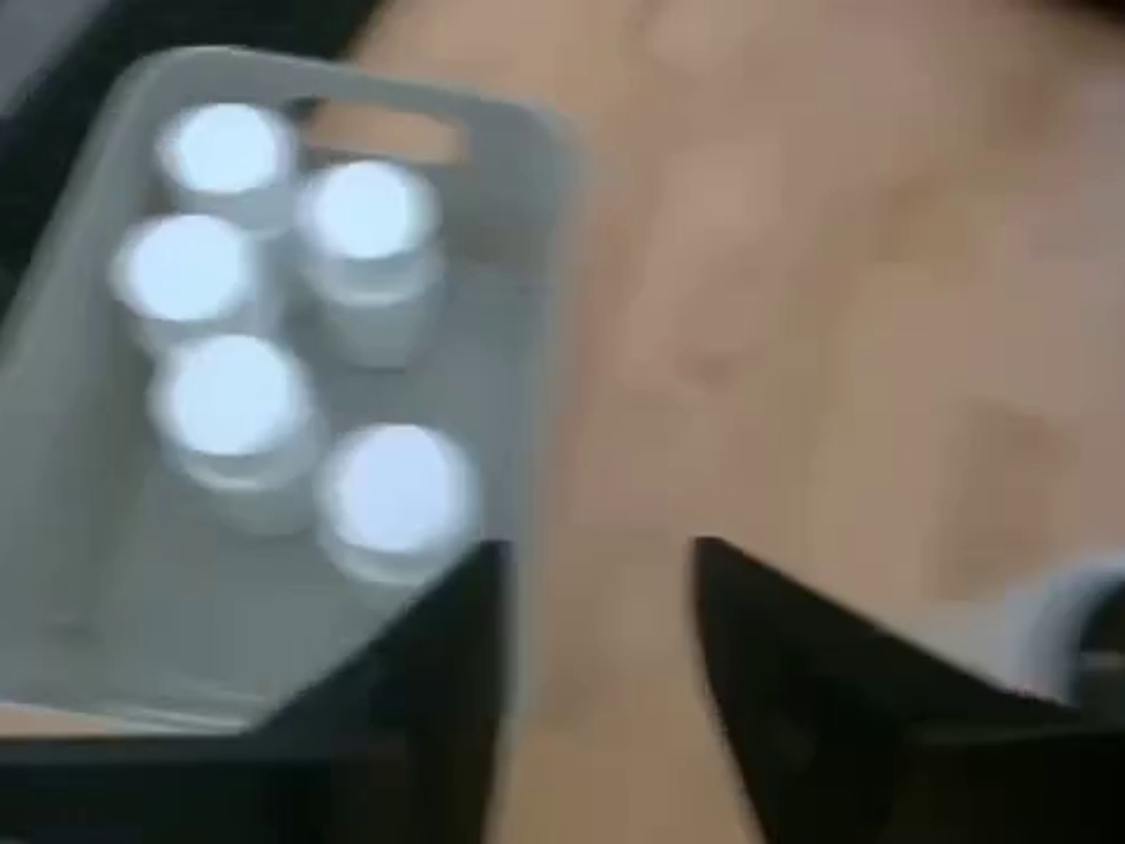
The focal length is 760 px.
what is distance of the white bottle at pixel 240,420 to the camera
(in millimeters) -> 197 millimeters.
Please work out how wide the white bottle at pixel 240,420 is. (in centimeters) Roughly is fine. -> 4 centimeters.
